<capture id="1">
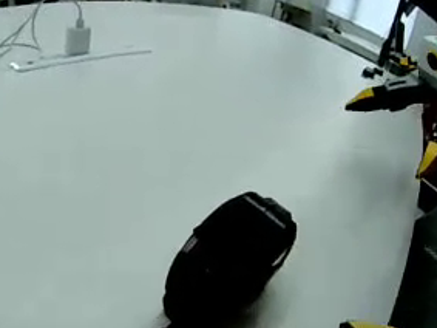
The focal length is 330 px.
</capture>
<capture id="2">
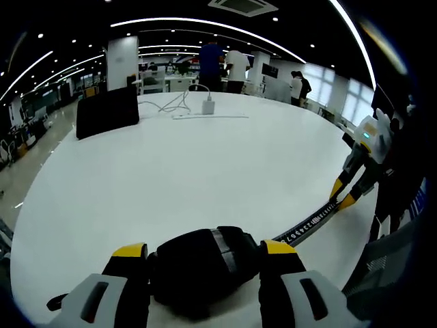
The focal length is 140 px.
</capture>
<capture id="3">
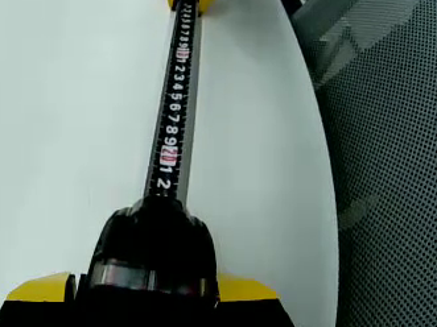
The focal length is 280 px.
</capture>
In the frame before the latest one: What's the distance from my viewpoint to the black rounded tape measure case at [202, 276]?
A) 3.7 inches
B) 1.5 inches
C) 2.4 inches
C)
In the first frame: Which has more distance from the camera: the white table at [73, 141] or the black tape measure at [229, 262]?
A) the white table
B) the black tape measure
A)
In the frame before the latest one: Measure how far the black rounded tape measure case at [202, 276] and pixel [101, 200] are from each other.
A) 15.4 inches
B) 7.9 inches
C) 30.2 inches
B)
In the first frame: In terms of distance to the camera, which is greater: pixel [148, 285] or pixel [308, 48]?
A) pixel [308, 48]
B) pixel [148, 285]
A)
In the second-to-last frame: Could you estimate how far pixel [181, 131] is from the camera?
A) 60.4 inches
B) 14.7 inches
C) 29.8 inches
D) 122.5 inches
B)
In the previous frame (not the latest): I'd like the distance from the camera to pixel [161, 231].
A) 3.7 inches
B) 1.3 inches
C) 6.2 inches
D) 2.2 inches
C)
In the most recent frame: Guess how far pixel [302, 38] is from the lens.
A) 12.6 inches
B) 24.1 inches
A)
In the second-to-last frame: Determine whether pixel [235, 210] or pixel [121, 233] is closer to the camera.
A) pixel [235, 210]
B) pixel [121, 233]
B)
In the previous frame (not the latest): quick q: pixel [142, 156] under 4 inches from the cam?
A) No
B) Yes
A)
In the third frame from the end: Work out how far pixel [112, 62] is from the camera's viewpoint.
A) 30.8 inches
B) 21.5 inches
B)
